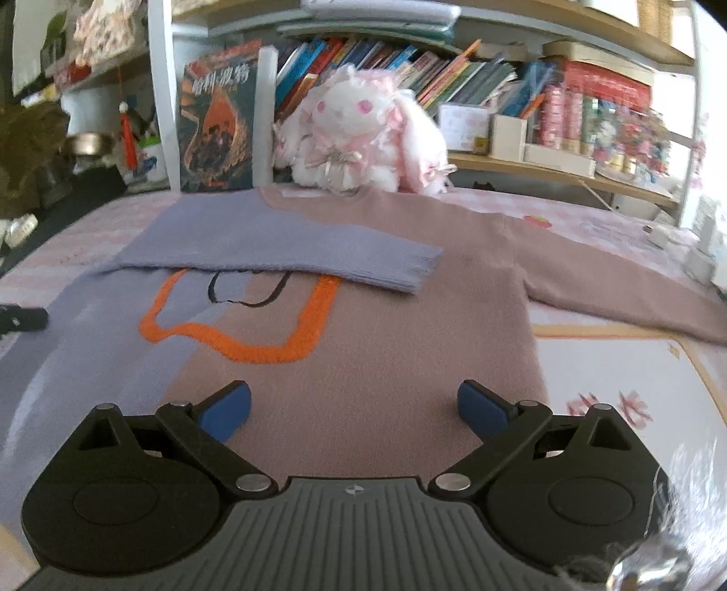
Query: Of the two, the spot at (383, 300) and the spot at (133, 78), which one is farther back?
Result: The spot at (133, 78).
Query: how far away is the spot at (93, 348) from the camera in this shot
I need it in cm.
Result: 18.0cm.
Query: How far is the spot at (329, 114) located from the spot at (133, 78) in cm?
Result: 77.3cm.
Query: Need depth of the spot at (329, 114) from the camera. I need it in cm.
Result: 37.7cm.
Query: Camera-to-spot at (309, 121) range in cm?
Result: 40.4cm.
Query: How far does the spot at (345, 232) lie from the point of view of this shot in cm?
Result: 28.6cm.
